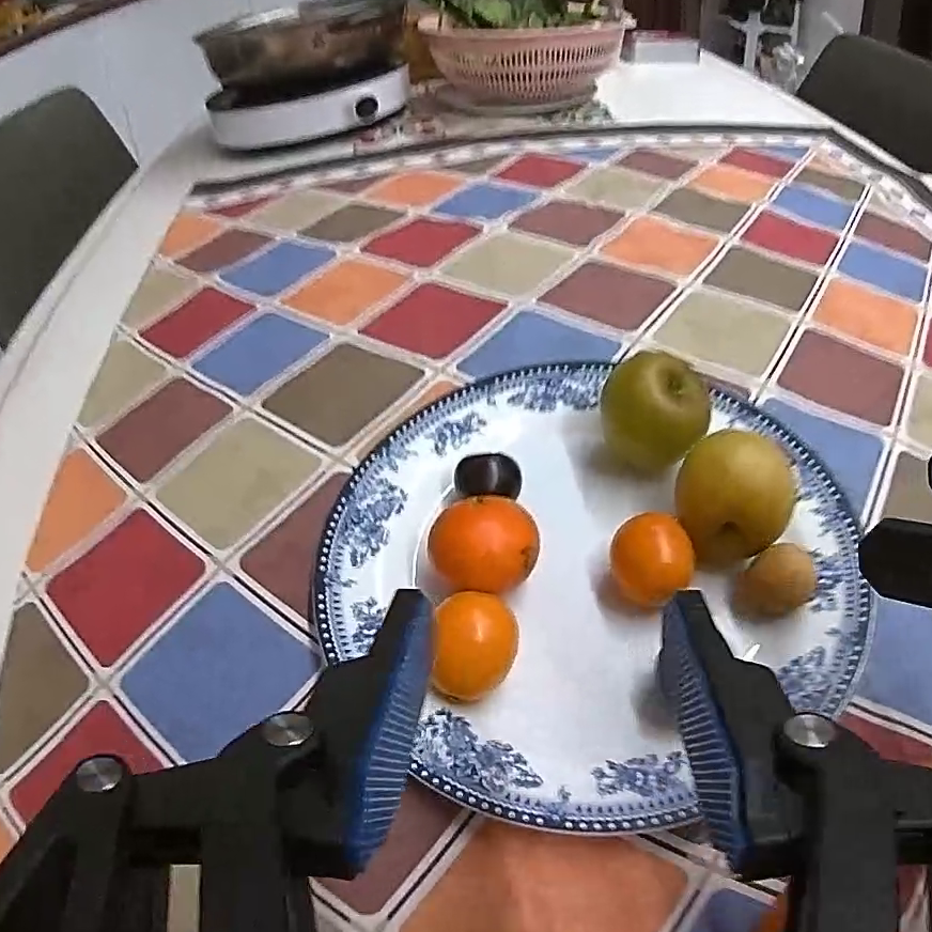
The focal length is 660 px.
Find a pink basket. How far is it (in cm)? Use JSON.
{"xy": [492, 64], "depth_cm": 60.2}
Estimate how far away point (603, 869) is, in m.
0.172
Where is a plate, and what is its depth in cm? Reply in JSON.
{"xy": [575, 744], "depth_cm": 19.7}
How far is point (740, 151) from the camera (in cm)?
59.3
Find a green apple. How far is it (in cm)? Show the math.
Pixel: (652, 397)
Opposite edges: (609, 448), (693, 369)
Apparent size = √((693 − 609)² + (448 − 369)²) = 115 px
True size ≈ 4.9 cm
Depth = focal length × true size / apparent size = 660 × 4.9 / 115 = 28.1 cm
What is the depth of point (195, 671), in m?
0.219
